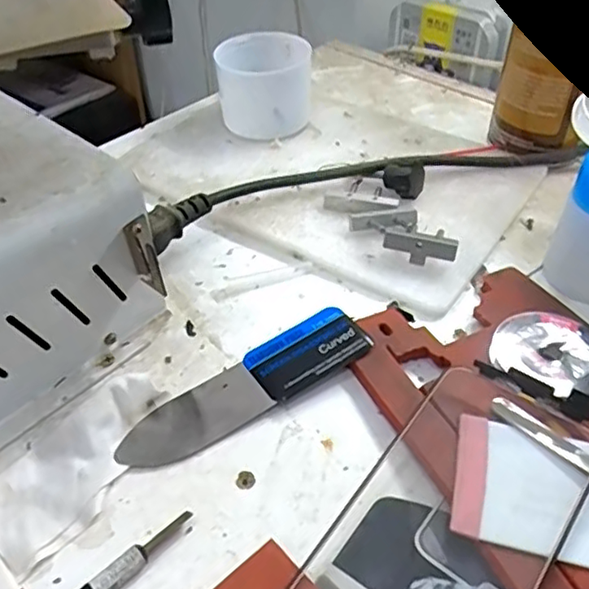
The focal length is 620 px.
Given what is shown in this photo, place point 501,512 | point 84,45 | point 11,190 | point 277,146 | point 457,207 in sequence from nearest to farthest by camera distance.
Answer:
point 84,45
point 501,512
point 11,190
point 457,207
point 277,146

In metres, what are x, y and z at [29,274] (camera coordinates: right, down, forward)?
(-0.102, -0.008, 0.240)

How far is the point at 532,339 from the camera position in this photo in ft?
0.901

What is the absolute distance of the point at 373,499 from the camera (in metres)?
0.240

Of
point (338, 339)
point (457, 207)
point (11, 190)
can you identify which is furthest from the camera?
point (457, 207)

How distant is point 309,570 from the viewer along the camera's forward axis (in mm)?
215

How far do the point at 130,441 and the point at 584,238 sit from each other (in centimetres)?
23.5

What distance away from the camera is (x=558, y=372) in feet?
0.858

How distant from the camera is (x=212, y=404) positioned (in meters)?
0.272

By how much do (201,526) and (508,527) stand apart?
0.364 ft

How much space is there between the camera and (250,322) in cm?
31.2

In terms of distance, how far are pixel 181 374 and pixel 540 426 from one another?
0.157 metres

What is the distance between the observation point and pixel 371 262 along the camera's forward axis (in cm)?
33.2

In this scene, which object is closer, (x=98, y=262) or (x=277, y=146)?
(x=98, y=262)

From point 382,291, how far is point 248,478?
12.2 cm

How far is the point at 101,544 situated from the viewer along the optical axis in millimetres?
230

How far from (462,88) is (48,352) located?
37.4cm

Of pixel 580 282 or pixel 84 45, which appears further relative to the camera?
pixel 580 282

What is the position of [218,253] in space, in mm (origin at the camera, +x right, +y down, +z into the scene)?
(-43, -23, 349)

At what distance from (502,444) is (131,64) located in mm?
1038

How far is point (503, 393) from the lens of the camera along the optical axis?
254mm

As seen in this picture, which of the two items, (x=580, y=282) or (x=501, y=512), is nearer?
(x=501, y=512)

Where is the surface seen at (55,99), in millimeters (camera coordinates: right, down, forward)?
(-446, -364, 1158)
